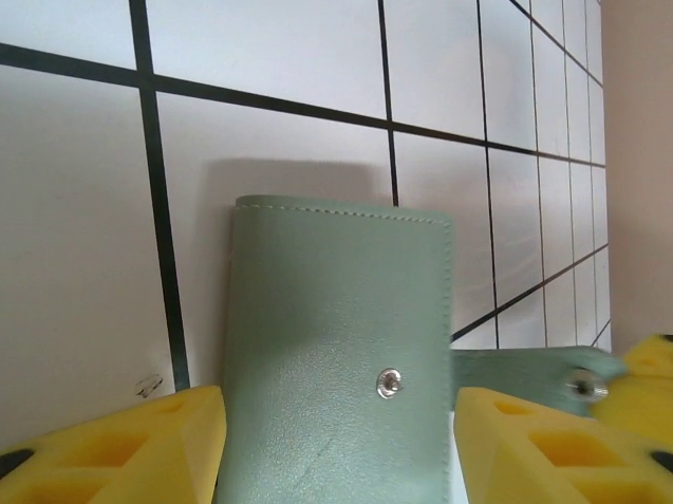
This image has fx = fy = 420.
What's the distance to the card holder at (336, 314) from the camera position in mm?
115
need distance pixel (41, 269) to pixel (70, 413)
Use mm.
30
Figure out whether pixel (486, 55) or pixel (71, 314) is nearer the camera.
pixel (71, 314)
How far away from the viewer does pixel (201, 85) sit in mm?
107
